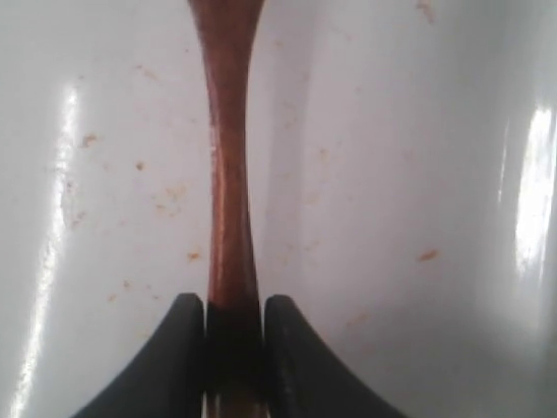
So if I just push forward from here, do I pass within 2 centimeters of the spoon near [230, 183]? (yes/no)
no

